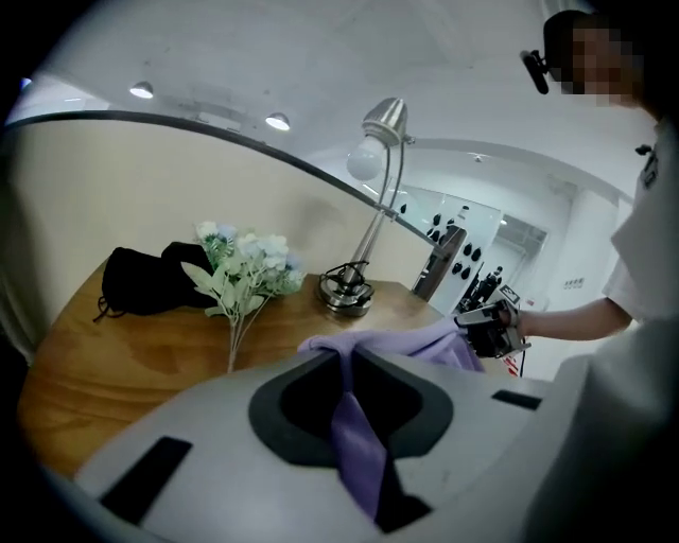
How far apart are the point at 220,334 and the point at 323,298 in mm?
212

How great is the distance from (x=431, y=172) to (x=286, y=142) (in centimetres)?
380.7

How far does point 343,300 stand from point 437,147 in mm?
2198

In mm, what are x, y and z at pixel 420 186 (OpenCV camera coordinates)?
(1890, -2031, 3421)

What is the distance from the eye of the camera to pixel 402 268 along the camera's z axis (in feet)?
2.459

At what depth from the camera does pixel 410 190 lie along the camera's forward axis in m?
3.708

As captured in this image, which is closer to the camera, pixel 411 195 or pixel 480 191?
pixel 480 191

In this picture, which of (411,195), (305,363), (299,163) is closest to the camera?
(305,363)

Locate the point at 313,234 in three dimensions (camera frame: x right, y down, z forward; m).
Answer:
(-0.077, -0.090, 0.410)

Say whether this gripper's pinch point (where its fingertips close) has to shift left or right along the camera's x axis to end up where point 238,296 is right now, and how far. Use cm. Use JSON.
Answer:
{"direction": "left", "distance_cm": 15.3}

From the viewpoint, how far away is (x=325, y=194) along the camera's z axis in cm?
37.6

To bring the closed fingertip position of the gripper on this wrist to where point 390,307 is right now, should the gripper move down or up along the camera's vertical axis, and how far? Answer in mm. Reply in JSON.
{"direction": "down", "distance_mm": 65}

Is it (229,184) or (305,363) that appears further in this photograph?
(229,184)

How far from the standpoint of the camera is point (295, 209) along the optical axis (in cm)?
35.3

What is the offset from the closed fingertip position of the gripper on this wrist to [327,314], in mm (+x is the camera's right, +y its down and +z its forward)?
(-40, 40, 212)

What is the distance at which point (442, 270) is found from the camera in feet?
4.332

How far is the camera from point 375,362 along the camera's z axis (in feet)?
0.266

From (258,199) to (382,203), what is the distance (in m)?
0.267

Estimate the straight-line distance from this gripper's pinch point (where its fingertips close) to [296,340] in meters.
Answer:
0.153

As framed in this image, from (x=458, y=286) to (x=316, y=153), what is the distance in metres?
4.368

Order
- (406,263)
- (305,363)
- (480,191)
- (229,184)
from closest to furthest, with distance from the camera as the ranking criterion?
(305,363)
(229,184)
(406,263)
(480,191)

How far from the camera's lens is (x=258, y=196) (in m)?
0.294

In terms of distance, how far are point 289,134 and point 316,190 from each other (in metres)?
4.677

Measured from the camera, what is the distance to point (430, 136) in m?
1.376

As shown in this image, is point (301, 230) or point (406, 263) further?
point (406, 263)

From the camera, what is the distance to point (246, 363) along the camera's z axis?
0.160m

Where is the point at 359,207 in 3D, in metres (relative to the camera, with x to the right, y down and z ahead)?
(0.047, -0.182, 0.450)
